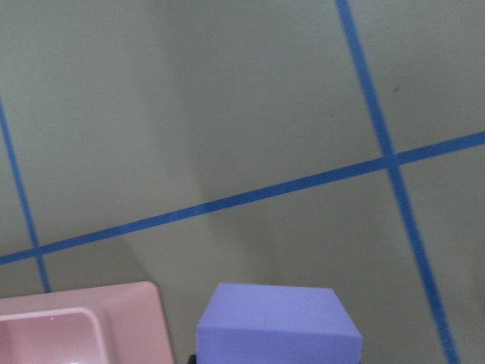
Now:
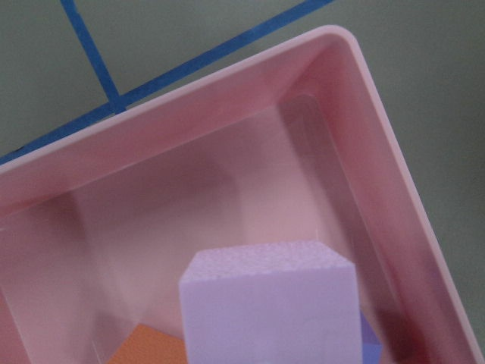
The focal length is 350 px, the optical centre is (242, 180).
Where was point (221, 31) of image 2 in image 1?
[104, 220]
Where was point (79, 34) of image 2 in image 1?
[22, 197]
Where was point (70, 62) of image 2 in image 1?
[14, 214]
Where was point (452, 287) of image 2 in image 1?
out of view
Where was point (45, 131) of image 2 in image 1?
out of view
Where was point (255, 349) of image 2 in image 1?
out of view
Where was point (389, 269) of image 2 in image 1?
out of view
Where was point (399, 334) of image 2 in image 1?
out of view
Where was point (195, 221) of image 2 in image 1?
[70, 346]
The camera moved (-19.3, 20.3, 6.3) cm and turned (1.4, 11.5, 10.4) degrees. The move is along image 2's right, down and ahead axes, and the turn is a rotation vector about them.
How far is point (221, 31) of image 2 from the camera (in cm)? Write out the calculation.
Same point in image 1: (104, 220)
Lens distortion: small
Corrected for the turn = (104, 220) rotated by (-1.4, -11.5, -10.4) degrees = (26, 267)
Parallax in y = 267 - 31 = 236 px
Pixels from centre = 267 - 180 = 87 px
Depth = (focal length × move down - pixels from centre × move ahead) / parallax = (350 × 20.3 - 87 × 6.3) / 236 = (7105 - 548.1) / 236 = 6556.9 / 236 = 27.8 cm
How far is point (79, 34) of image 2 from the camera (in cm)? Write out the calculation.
Same point in image 1: (22, 197)
Lens distortion: small
Corrected for the turn = (22, 197) rotated by (-1.4, -11.5, -10.4) degrees = (-83, 263)
Parallax in y = 263 - 34 = 229 px
Pixels from centre = 263 - 180 = 83 px
Depth = (focal length × move down - pixels from centre × move ahead) / parallax = (350 × 20.3 - 83 × 6.3) / 229 = (7105 - 522.9) / 229 = 6582.1 / 229 = 28.7 cm
